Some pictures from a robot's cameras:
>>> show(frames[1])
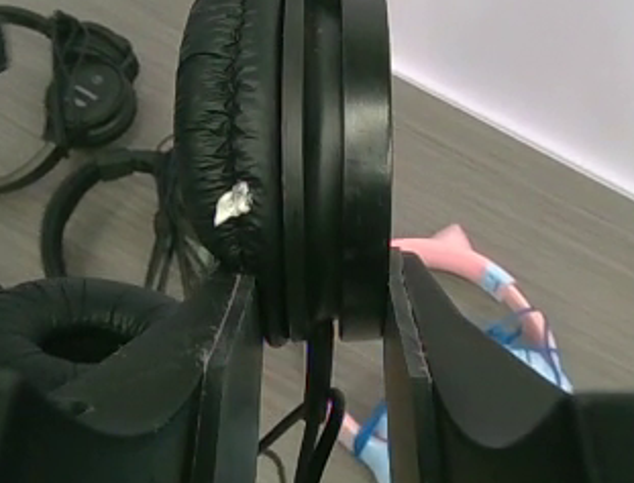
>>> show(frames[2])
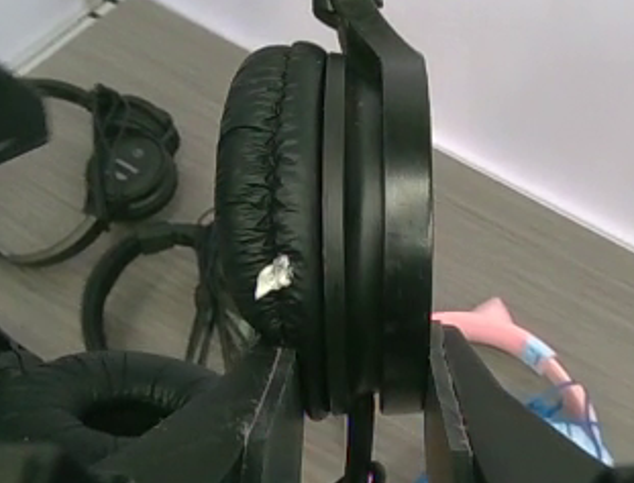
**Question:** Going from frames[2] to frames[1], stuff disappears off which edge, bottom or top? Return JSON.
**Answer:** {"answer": "top"}

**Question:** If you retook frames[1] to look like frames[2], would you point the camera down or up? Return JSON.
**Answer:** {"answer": "up"}

